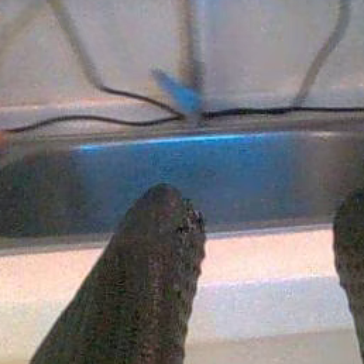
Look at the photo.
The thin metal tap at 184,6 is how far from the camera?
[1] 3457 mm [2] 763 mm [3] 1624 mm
2
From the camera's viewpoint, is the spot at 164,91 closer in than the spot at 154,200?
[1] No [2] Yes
1
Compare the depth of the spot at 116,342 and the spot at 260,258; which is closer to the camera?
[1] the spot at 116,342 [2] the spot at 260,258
1
